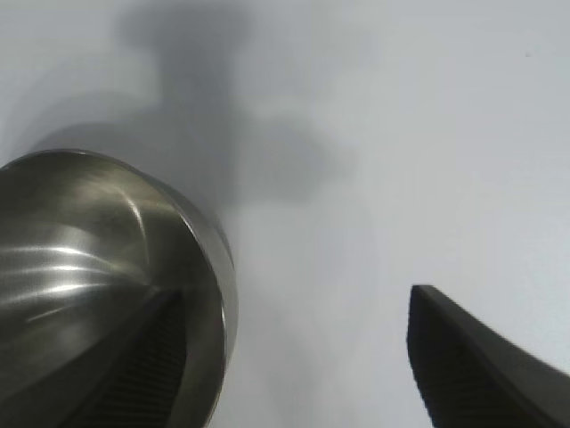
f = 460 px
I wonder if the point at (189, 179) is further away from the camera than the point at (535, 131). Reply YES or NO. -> YES
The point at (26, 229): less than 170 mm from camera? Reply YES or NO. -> NO
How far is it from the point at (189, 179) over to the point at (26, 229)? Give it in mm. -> 115 mm
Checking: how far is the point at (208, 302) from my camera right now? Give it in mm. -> 330 mm
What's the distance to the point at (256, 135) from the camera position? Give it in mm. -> 334 mm
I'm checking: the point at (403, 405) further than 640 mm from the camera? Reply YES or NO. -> NO
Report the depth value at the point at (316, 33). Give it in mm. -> 325 mm
